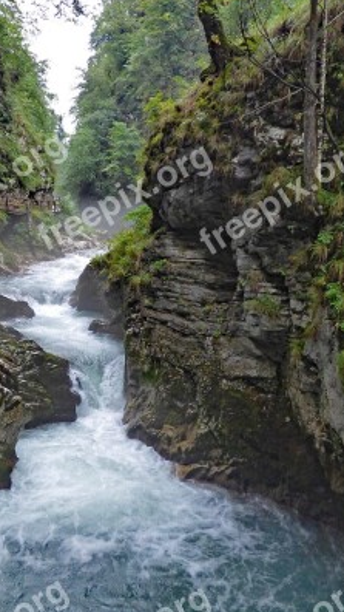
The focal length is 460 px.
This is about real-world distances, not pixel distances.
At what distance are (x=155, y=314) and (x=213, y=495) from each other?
370 cm

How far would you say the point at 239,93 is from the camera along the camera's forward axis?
8307mm

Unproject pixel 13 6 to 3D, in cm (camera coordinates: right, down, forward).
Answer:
(-784, -1472, 2074)

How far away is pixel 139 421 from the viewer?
1071 cm

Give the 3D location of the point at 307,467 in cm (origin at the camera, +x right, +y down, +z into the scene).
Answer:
(222, 260, 798)

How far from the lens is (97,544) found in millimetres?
7592

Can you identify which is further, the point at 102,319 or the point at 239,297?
the point at 102,319

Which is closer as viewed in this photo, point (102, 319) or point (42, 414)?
point (42, 414)

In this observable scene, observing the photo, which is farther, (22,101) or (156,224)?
(22,101)

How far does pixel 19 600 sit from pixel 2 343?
522 cm

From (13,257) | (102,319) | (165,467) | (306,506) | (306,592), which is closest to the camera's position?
(306,592)

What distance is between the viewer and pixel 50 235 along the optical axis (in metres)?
29.7

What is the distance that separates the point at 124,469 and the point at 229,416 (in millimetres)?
2554

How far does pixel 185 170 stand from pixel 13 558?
7164 mm

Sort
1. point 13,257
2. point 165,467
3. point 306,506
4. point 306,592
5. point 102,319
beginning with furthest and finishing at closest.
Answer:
1. point 13,257
2. point 102,319
3. point 165,467
4. point 306,506
5. point 306,592

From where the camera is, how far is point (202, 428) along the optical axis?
922 centimetres

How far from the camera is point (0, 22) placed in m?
22.7

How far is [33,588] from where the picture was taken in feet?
21.8

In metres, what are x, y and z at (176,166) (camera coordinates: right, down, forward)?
(0.10, -2.94, 9.32)

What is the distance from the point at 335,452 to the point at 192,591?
2756mm

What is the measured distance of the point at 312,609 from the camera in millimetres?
6555

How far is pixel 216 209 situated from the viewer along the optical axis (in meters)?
8.77

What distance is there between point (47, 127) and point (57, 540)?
29467mm
